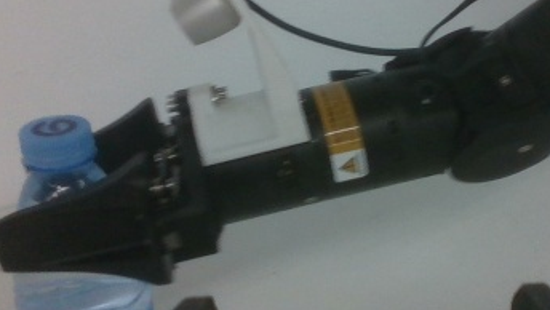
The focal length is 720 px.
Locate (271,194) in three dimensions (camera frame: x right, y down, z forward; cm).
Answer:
(-0.2, 1.8, 34.1)

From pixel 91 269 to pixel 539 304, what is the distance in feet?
0.842

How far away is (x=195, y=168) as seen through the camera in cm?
32.5

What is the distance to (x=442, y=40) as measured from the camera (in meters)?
0.359

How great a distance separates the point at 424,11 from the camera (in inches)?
32.56

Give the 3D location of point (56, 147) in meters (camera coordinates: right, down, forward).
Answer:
(-0.097, -0.003, 0.338)

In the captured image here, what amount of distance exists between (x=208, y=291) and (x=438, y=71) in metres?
0.258

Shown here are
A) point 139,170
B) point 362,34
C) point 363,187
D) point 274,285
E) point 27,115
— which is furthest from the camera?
point 362,34

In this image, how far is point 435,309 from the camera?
49.0cm

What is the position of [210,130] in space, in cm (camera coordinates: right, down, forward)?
(-2.9, -1.1, 33.5)

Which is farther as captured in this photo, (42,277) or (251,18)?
(42,277)

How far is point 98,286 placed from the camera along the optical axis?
371 mm

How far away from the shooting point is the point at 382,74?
352mm

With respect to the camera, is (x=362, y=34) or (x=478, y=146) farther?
(x=362, y=34)

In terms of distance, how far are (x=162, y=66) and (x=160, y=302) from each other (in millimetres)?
236

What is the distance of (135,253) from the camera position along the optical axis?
324 mm

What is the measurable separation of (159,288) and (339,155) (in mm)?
247

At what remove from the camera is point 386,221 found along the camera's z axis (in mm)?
605

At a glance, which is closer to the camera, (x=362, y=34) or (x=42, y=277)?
(x=42, y=277)

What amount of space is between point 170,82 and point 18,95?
0.130 metres

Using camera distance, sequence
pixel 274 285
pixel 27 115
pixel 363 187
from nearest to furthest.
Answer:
1. pixel 363 187
2. pixel 274 285
3. pixel 27 115

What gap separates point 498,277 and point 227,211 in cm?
26.6

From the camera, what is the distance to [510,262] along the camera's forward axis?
1.767ft
